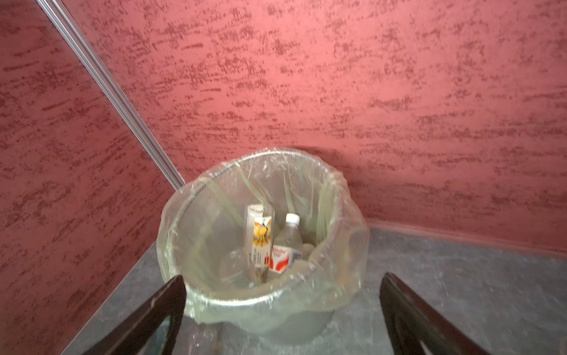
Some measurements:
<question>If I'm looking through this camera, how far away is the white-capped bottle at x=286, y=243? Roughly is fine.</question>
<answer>Somewhere near 437 millimetres.</answer>
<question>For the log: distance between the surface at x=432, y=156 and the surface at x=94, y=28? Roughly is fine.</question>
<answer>Roughly 821 millimetres in a straight line.</answer>
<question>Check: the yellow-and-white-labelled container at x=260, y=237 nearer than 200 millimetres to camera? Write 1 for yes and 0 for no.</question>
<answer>0</answer>
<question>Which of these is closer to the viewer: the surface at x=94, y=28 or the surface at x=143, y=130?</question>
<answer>The surface at x=94, y=28 is nearer the lens.</answer>
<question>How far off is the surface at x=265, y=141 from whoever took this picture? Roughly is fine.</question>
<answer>Somewhere near 515 millimetres.</answer>
